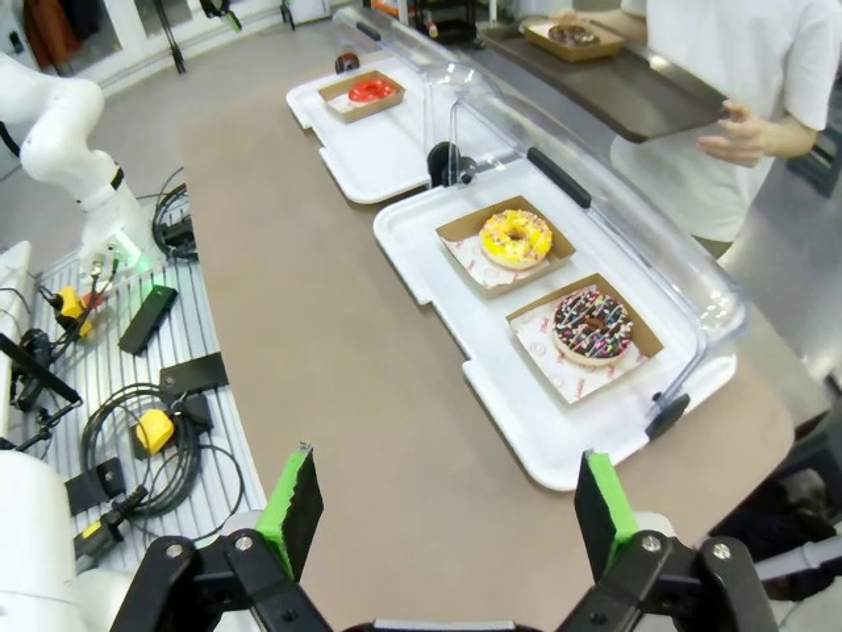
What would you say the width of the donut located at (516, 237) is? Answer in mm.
The donut located at (516, 237) measures 92 mm across.

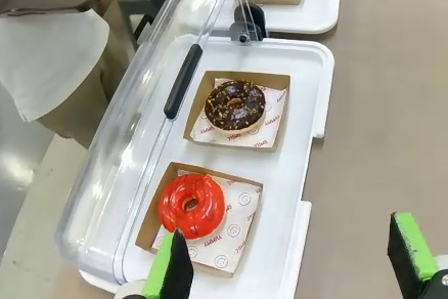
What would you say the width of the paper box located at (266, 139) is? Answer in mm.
The paper box located at (266, 139) measures 146 mm across.

